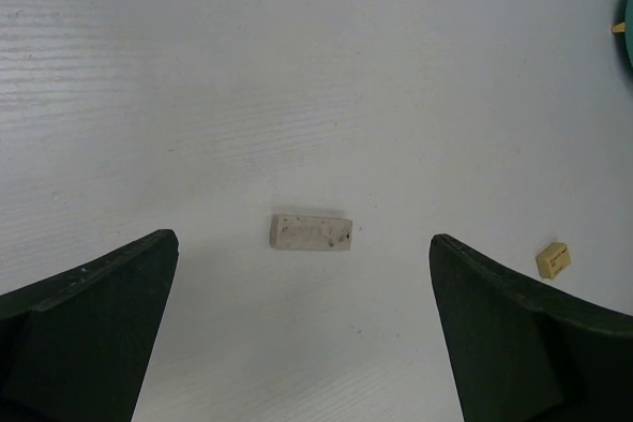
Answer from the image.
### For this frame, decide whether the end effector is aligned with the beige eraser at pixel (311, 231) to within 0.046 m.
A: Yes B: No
B

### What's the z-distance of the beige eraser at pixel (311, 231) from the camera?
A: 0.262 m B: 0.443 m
A

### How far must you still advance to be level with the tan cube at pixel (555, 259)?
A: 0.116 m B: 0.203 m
A

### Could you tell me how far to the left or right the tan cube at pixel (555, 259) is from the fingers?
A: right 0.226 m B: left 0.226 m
A

